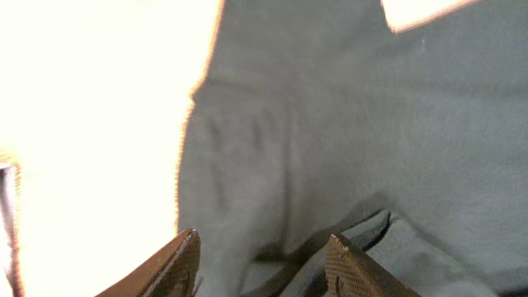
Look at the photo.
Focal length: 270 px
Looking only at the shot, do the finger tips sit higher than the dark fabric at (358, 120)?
No.
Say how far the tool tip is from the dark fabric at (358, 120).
The gap is 163 mm.
